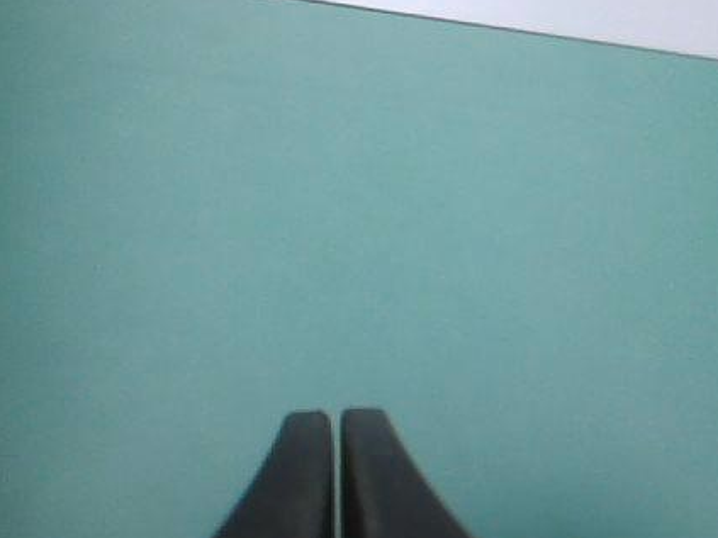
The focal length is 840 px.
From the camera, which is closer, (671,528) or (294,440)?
(294,440)

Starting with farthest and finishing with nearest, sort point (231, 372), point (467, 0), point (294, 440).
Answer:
point (467, 0)
point (231, 372)
point (294, 440)

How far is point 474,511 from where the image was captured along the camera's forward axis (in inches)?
13.21

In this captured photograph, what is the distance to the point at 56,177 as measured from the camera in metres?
0.34

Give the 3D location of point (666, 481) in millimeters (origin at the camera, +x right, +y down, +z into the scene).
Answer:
(132, 91, 371)

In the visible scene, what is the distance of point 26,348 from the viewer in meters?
0.30

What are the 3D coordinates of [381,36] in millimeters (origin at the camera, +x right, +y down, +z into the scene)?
(11, -118, 422)

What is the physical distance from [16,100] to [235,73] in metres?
0.10

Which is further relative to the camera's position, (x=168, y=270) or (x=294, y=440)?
(x=168, y=270)

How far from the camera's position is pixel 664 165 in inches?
17.63

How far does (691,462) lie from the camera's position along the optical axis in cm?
37.9

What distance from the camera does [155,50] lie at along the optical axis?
376mm

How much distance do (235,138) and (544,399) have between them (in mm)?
177

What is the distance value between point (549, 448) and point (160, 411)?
16.2 cm

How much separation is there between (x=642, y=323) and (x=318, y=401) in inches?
6.55

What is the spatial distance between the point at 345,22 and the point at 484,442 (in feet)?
0.71

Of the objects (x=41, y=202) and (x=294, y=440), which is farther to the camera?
(x=41, y=202)

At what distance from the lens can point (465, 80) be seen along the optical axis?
428 mm

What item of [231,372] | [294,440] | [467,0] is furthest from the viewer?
[467,0]

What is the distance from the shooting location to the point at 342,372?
1.117 feet

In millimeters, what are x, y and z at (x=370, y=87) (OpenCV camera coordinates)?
(6, -89, 407)

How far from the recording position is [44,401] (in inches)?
11.72

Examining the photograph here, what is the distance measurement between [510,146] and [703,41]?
17.1cm
